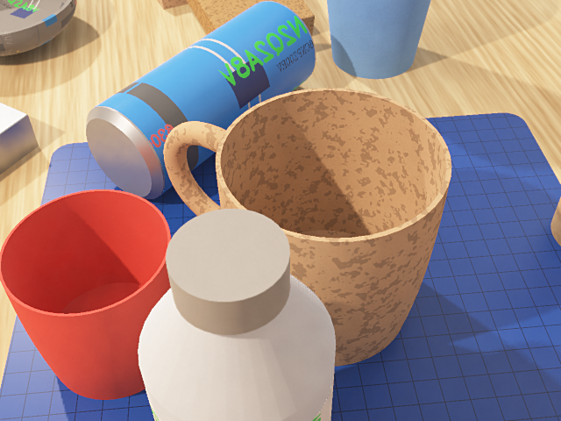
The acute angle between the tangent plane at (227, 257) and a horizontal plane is 0 degrees.
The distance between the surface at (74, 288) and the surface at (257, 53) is 15.5 cm.
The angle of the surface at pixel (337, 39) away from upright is 8 degrees.
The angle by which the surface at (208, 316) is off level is 90 degrees.
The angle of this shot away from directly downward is 45 degrees.
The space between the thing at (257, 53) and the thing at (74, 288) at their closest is 4.6 cm.
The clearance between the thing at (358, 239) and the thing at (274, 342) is 1.6 cm.
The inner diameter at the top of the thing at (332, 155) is 8.1 cm.
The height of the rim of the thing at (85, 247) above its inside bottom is 5.3 cm.
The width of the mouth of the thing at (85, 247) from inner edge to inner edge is 5.9 cm.
